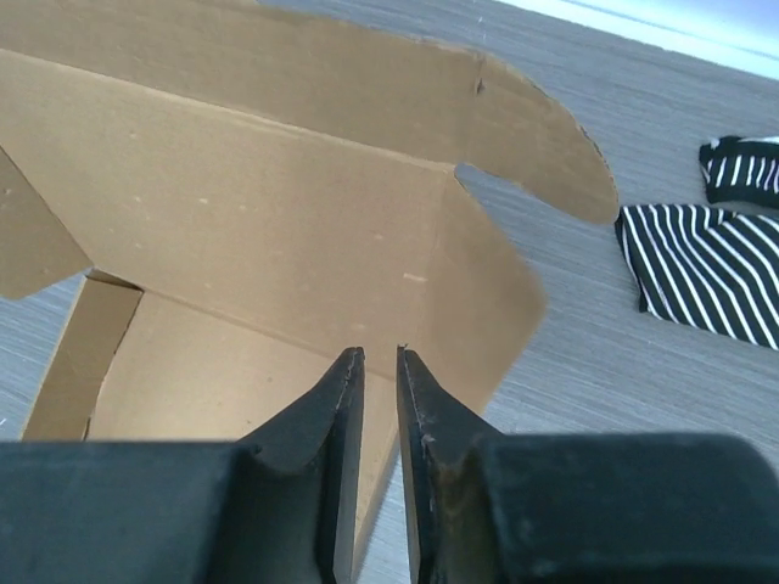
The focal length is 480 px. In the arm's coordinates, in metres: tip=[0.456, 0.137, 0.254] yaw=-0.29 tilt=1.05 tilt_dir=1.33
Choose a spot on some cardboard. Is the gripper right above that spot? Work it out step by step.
Cardboard: at (247, 163)
Going straight down, the gripper lands at: (407, 369)
Gap right in the image: about -0.059 m
Gap up in the image: about 0.084 m
Image right, in the arm's axes = (cos(yaw), sin(yaw)) = (cos(-0.29), sin(-0.29)) = (0.958, -0.286)
Image up, in the arm's axes = (-sin(yaw), cos(yaw)) = (0.286, 0.958)
Move = gap right * image right + gap up * image up = -0.059 * (0.958, -0.286) + 0.084 * (0.286, 0.958) = (-0.032, 0.097) m
Goal = tip + move = (0.456, 0.137) + (-0.032, 0.097) = (0.424, 0.234) m
Length of the move = sqrt((-0.032)^2 + 0.097^2) = 0.102 m
Lined up (within 0.02 m)? 0.102 >= 0.02, so no
